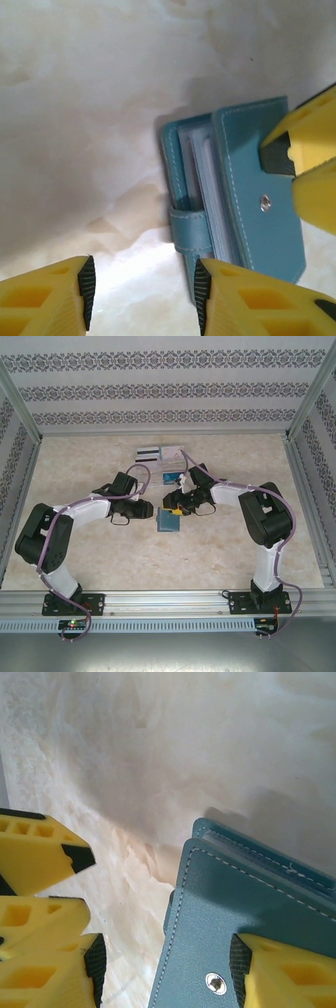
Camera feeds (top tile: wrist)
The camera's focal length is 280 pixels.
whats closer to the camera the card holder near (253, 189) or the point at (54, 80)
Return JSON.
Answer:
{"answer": "point at (54, 80)"}
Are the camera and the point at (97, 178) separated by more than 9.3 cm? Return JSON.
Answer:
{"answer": true}
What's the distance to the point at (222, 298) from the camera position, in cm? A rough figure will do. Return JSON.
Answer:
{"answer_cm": 7}
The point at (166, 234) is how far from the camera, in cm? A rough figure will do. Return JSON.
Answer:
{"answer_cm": 14}
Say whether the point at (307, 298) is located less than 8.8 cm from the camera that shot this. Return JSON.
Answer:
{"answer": true}
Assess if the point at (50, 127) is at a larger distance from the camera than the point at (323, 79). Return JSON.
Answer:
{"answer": false}
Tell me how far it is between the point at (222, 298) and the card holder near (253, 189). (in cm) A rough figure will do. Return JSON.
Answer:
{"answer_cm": 8}
